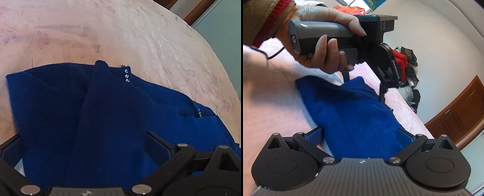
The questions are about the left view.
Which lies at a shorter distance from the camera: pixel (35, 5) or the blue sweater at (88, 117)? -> the blue sweater at (88, 117)
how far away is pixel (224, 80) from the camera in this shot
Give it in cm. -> 65 cm
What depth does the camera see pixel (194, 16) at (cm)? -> 137 cm
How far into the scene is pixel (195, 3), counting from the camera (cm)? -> 216 cm
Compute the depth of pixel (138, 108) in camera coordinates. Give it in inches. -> 8 in
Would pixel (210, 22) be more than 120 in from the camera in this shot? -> no
